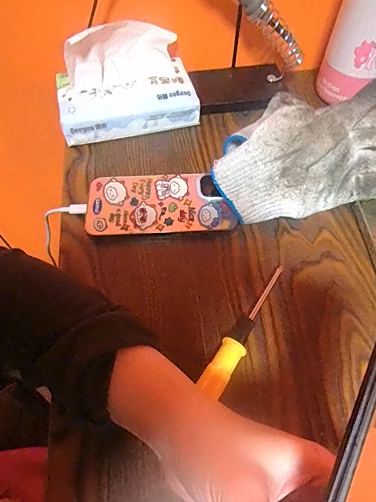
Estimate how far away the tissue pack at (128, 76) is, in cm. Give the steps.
Edges: (59, 113), (195, 90)
Real size across the line of sight ≈ 15.0 cm
Size in pixels = √((195 - 59)² + (113 - 90)²) = 138 px
Focal length ≈ 340 px
Depth = focal length × real size / size in pixels = 340 × 15.0 / 138 = 37.0 cm
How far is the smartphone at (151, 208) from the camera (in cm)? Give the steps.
Edges: (84, 225), (238, 220)
Real size across the line of sight ≈ 15.0 cm
Size in pixels = √((238 - 84)² + (225 - 220)²) = 154 px
Depth = focal length × real size / size in pixels = 340 × 15.0 / 154 = 33.1 cm
